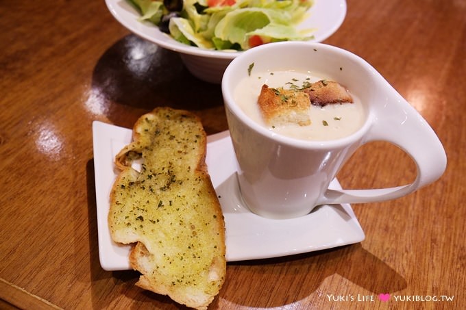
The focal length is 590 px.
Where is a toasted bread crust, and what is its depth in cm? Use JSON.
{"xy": [284, 106], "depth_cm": 33.4}
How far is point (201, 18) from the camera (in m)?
0.49
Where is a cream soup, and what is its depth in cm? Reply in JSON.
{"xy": [319, 115], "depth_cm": 34.8}
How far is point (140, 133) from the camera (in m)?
0.41
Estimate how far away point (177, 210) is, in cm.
36.5
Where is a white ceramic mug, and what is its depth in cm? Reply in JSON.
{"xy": [320, 163], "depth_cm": 32.7}
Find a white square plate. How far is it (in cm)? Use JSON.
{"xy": [232, 205], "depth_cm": 38.1}
